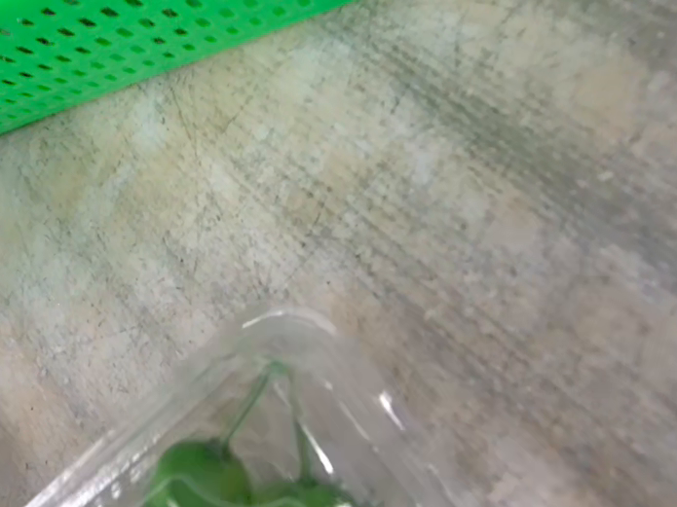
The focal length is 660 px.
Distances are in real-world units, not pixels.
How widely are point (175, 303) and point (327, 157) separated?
63 mm

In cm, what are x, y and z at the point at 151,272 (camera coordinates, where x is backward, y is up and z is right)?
(-20.8, -0.6, -6.3)

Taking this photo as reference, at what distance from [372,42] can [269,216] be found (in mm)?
54

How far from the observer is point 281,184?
0.200 meters

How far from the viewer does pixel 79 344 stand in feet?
0.691

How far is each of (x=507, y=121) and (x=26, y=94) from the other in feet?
0.461

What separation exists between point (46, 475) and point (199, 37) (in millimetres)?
143

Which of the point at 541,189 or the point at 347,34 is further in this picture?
the point at 347,34

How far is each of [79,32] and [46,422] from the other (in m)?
0.123

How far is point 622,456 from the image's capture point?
6.40 inches

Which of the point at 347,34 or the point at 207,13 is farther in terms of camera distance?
the point at 347,34

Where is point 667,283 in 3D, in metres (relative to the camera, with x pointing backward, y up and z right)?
(-0.168, -0.007, 0.070)

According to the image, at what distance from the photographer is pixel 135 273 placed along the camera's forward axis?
0.209m

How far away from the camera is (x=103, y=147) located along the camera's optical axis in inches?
8.80

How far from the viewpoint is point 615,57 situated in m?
0.181

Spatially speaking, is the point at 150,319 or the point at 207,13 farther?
the point at 150,319

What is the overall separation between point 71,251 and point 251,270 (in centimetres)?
7.1

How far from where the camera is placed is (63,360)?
21.1cm

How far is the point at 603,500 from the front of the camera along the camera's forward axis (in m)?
0.162

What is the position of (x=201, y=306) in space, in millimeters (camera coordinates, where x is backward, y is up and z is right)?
(-200, -15, -44)

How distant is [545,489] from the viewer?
16.5 cm
